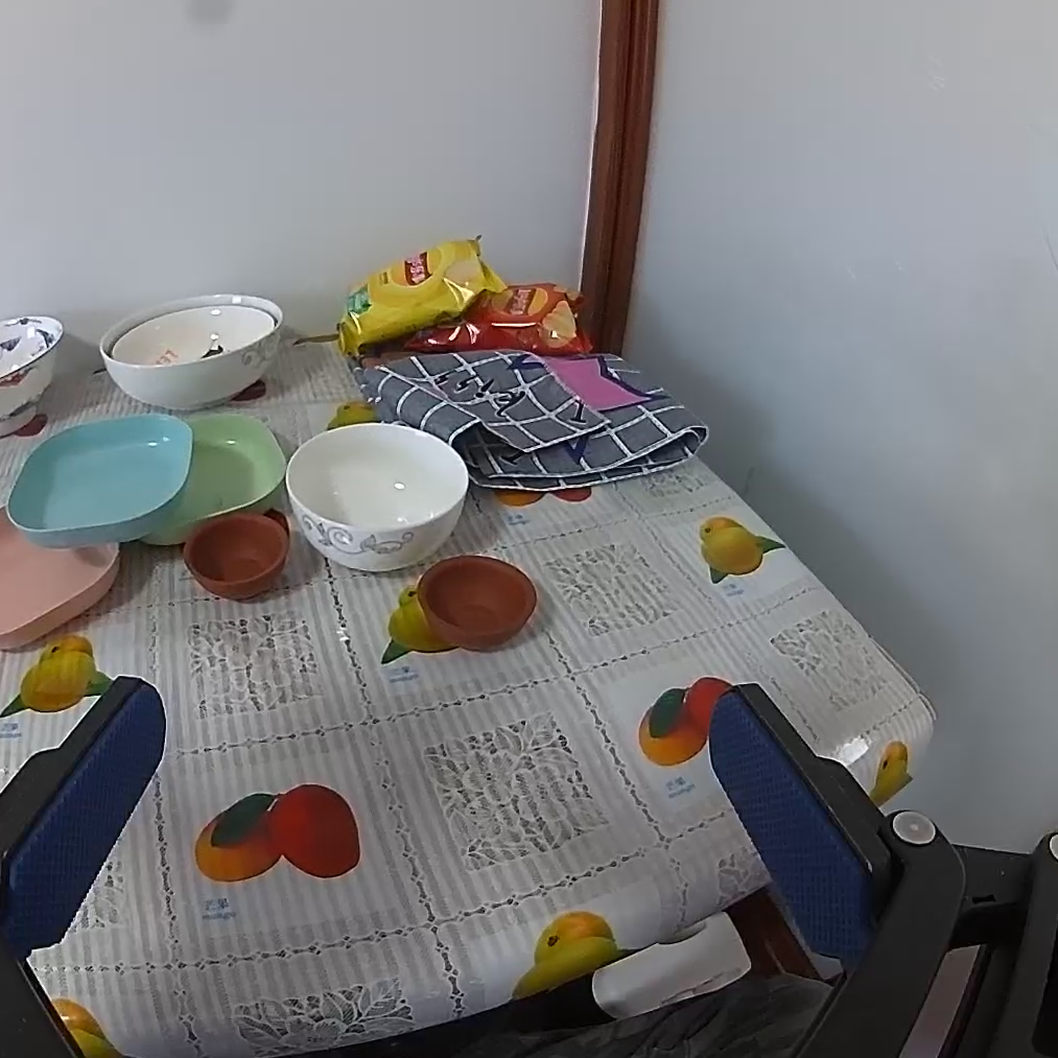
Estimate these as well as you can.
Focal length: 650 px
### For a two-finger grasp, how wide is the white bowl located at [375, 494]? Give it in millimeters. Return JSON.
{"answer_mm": 118}

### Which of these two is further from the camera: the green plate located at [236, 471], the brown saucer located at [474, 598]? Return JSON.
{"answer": "green plate"}

